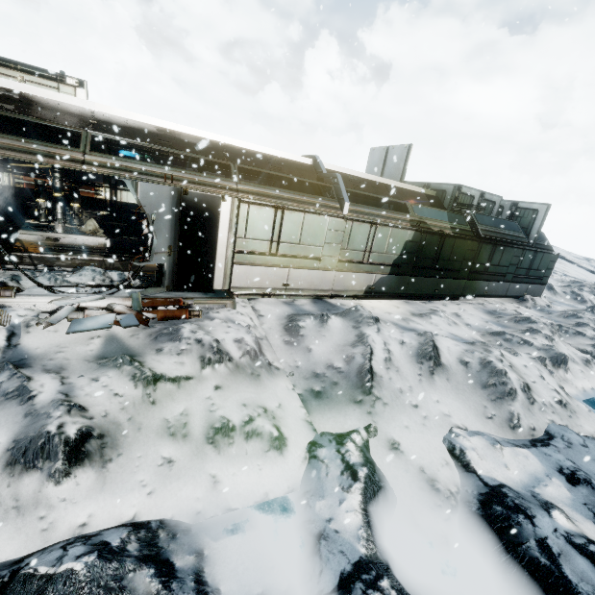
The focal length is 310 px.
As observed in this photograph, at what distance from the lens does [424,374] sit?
24.9 feet

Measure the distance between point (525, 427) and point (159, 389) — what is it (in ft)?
25.5

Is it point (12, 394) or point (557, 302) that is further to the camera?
point (557, 302)

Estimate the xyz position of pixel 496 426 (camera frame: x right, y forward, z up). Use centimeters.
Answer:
(444, 684, -287)

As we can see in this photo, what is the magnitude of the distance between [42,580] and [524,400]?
9161 millimetres

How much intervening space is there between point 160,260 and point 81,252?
21.0 ft

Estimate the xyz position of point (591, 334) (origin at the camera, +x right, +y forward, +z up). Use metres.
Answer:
(12.41, 12.92, -1.57)

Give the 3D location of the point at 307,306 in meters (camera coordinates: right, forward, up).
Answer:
(0.31, 9.90, -0.27)

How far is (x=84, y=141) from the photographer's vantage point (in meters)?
7.28

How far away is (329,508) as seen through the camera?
4.37m

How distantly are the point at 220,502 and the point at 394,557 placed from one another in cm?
247

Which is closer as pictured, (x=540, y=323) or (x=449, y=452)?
(x=449, y=452)

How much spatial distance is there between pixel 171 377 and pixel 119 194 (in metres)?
12.5

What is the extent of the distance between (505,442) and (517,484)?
1150mm

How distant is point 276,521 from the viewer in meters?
4.41

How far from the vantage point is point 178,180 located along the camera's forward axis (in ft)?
26.2

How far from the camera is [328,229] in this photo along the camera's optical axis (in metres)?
9.94

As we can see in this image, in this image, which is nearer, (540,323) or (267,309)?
(267,309)

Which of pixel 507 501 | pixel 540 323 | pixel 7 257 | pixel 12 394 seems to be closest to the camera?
pixel 12 394

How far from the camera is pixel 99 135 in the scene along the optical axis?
754 centimetres

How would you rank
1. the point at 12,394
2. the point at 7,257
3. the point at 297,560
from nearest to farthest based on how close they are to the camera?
the point at 297,560
the point at 12,394
the point at 7,257

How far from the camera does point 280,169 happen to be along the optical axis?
35.8 feet

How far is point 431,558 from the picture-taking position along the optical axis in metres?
4.25
